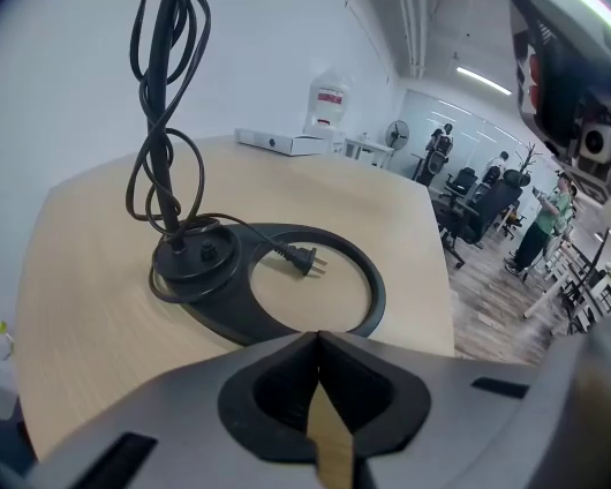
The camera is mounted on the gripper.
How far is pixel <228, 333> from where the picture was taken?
Close to 0.11 meters.
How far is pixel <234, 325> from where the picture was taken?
Close to 0.11 meters.
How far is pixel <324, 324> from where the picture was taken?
Close to 0.14 meters.
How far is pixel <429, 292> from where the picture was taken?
Close to 0.18 meters.
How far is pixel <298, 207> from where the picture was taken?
Close to 0.28 meters.
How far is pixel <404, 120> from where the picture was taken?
Close to 3.58 meters.
